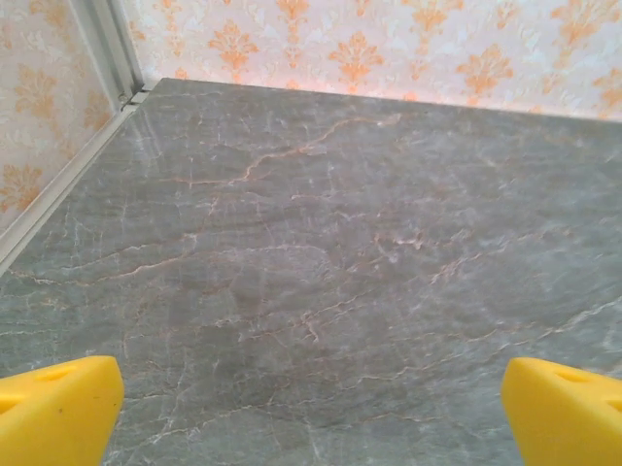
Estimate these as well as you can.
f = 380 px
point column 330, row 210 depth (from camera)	13in
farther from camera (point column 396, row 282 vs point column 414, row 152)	point column 414, row 152
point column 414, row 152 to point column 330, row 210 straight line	5in
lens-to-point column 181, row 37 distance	18in
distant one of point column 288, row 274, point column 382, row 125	point column 382, row 125
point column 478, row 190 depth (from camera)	13in
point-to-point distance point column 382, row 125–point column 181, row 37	10in
